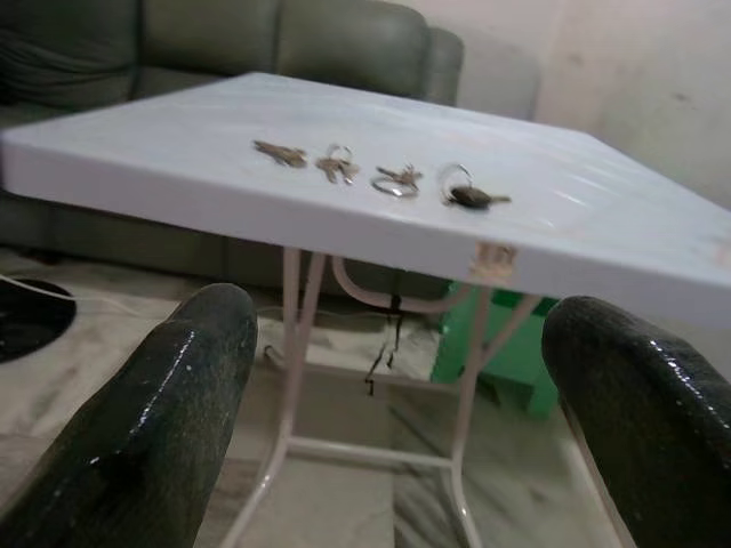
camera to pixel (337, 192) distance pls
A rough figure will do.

37 cm

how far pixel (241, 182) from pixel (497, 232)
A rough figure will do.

20 cm

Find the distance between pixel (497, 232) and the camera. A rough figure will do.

37 cm

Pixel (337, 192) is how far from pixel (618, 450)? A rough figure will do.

32 cm

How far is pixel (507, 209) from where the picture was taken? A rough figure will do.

42 cm

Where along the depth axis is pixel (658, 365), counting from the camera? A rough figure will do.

7 cm

